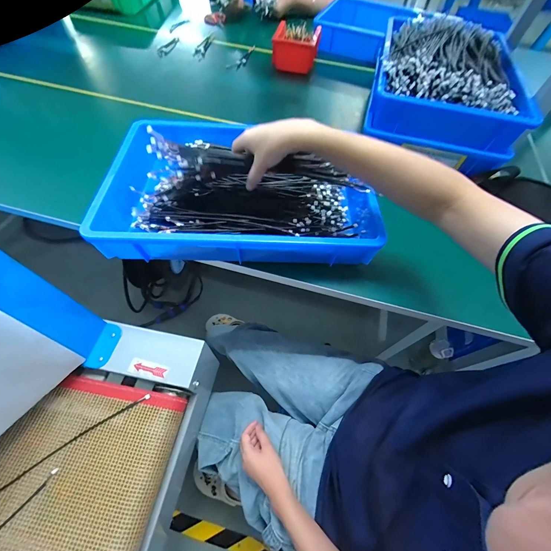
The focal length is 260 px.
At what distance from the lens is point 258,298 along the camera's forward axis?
1171 millimetres

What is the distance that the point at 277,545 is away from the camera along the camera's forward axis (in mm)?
426

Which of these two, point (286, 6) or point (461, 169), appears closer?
point (461, 169)

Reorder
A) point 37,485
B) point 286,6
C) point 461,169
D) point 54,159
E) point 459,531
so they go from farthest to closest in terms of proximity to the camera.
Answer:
point 54,159 → point 286,6 → point 461,169 → point 37,485 → point 459,531

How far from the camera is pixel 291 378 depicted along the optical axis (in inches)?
22.08

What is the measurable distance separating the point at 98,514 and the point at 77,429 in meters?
0.125

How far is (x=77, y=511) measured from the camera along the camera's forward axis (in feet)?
1.259

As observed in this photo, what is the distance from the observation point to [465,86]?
1.684ft

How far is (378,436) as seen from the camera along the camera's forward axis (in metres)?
0.382

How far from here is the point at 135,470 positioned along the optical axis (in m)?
0.419

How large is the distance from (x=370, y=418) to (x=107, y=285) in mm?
1294

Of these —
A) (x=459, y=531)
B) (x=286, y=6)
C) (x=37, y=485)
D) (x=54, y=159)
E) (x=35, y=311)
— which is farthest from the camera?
(x=54, y=159)

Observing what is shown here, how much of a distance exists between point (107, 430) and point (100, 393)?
0.194ft

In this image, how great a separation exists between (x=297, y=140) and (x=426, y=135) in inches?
14.59

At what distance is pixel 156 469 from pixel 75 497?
0.109 metres

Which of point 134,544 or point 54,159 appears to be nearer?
point 134,544

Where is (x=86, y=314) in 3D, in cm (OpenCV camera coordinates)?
(-31.6, 6.6, 44.5)

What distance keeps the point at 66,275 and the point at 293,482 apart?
1.298 m

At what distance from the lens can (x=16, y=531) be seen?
364mm

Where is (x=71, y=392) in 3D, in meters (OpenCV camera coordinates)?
(-0.347, 0.201, 0.452)

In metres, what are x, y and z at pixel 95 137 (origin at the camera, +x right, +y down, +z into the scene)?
(-0.782, -0.599, 1.167)

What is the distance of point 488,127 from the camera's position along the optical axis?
49.2 centimetres

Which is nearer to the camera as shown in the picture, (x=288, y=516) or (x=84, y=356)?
(x=288, y=516)
